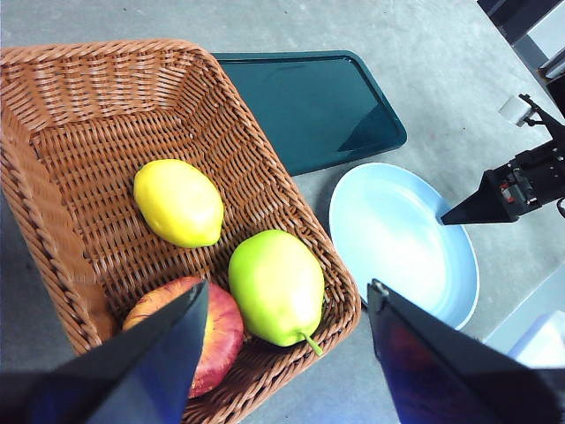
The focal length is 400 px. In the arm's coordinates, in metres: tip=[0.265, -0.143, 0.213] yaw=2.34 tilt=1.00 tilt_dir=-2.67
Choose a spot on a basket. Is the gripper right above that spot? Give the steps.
Basket: pixel (266, 189)
Spot straight below the gripper: (173, 389)
Error right in the picture ≈ 0.048 m
Error up in the picture ≈ 0.160 m
Picture right, in the arm's axes = (cos(yaw), sin(yaw)) = (cos(2.34), sin(2.34)) = (-0.696, 0.718)
Picture up, in the arm's axes = (-sin(yaw), cos(yaw)) = (-0.718, -0.696)
Move = error right × picture right + error up × picture up = 0.048 × (-0.696, 0.718) + 0.160 × (-0.718, -0.696) = (-0.148, -0.077) m
New position = tip + move = (0.265, -0.143) + (-0.148, -0.077) = (0.117, -0.220) m
Distance to move = √((-0.148)² + (-0.077)²) = 0.167 m
Lined up (within 0.02 m)? 0.167 ≥ 0.02, so no
